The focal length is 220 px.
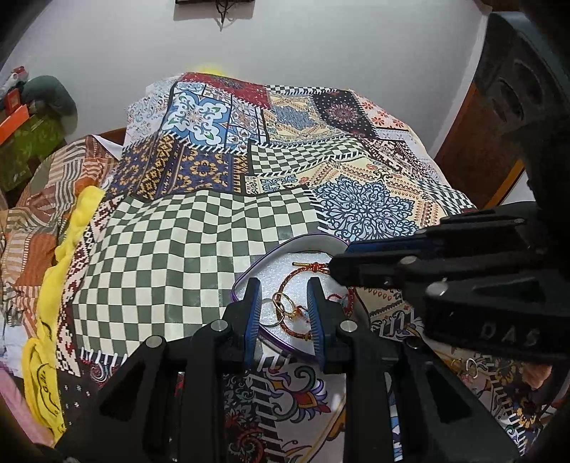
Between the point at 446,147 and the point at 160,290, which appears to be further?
the point at 446,147

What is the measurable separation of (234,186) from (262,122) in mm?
234

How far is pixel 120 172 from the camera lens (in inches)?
11.21

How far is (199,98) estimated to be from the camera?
353 millimetres

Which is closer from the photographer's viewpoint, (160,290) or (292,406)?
(292,406)

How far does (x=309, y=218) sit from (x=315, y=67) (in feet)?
4.185

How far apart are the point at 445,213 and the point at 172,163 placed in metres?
0.381

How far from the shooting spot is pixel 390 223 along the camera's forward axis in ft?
0.759

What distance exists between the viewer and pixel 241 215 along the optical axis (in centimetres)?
22.4

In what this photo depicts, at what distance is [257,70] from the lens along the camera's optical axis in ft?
3.280

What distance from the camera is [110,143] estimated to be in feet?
1.689

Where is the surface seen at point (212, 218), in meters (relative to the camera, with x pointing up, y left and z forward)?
(0.011, 0.075, 0.217)

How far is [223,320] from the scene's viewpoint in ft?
0.281

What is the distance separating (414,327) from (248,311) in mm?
141

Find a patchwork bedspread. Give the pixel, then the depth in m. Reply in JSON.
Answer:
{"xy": [200, 235], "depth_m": 0.195}

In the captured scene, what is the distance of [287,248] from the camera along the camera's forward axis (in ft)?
0.569

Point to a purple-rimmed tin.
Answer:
(237, 283)

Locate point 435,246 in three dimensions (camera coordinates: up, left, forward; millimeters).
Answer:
(-9, -78, 95)
